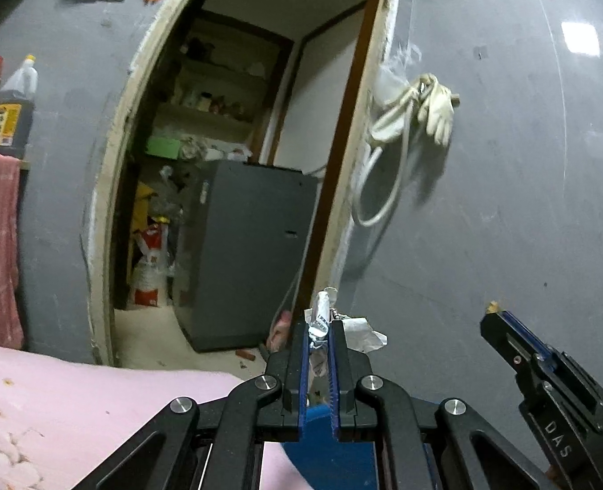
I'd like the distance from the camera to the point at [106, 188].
51cm
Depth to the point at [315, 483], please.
41cm
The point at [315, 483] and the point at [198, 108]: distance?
208cm
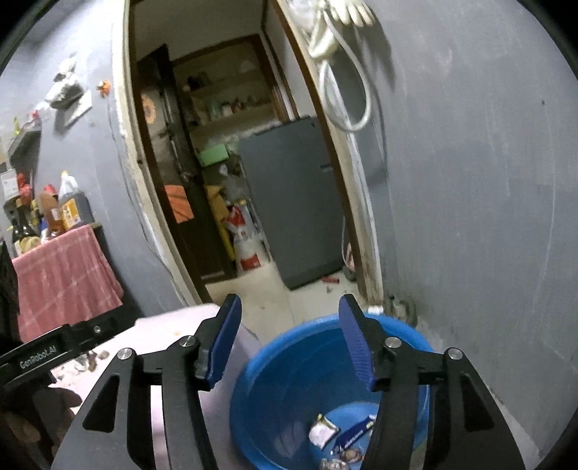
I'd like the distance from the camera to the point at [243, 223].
161cm
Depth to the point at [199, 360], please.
6cm
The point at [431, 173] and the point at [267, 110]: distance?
169cm
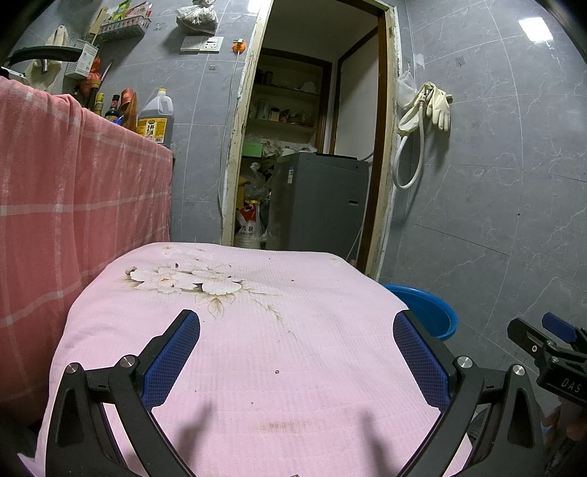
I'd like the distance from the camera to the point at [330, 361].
18cm
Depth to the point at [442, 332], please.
42cm
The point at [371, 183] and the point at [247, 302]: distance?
105cm
